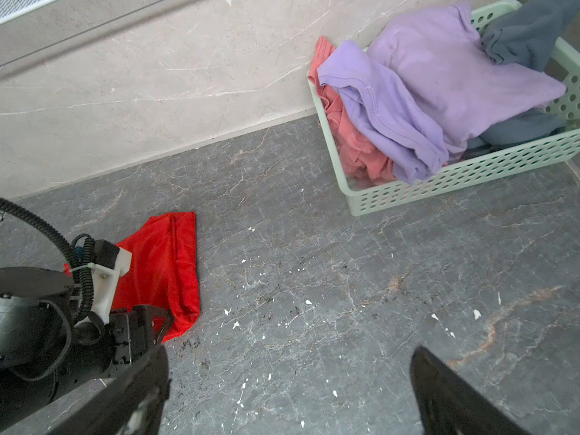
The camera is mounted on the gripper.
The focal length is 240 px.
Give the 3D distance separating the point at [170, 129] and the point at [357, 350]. 52.7 centimeters
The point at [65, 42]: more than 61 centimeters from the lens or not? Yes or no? no
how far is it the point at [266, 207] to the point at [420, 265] 25.3 centimeters
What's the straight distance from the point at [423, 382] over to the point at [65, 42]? 57.1 centimeters
